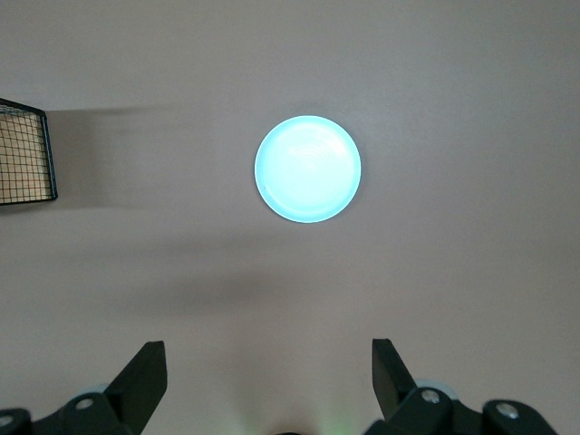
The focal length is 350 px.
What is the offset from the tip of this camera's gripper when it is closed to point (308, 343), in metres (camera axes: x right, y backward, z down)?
(0.042, -0.508, 0.178)

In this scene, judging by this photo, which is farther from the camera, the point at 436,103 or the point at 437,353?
the point at 437,353

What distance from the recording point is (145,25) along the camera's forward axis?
595 millimetres

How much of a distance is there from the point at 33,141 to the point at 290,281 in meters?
0.511

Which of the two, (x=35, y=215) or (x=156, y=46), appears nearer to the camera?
(x=156, y=46)

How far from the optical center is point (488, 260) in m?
0.648

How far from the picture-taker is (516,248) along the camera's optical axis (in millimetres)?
645

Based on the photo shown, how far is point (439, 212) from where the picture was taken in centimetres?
63.6

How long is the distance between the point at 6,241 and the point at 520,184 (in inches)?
37.41

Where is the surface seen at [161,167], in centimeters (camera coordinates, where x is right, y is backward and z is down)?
(-23.4, -62.7, -9.3)

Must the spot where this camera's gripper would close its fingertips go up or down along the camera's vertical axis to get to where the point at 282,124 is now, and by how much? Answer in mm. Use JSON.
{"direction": "up", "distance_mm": 225}

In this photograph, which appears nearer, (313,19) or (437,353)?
(313,19)

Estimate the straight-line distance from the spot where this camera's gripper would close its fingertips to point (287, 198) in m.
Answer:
0.480

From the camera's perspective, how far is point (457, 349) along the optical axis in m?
0.672

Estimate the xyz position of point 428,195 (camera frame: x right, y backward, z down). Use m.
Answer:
(0.246, -0.633, -0.043)

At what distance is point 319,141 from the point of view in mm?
619

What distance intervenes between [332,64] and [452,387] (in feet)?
2.135

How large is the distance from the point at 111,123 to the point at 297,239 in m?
0.391

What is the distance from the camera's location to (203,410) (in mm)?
692

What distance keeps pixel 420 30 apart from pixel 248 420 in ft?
2.605

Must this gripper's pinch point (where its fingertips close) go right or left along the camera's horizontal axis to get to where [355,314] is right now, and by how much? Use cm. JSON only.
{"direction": "right", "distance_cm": 13.1}

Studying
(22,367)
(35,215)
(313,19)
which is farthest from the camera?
(22,367)

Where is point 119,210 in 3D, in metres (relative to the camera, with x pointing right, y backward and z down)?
(-0.317, -0.638, -0.015)

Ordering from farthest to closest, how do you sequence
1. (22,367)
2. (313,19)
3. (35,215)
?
(22,367) → (35,215) → (313,19)

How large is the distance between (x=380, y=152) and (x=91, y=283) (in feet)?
1.930

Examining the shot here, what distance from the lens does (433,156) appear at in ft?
2.044

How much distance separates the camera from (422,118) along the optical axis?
614 millimetres
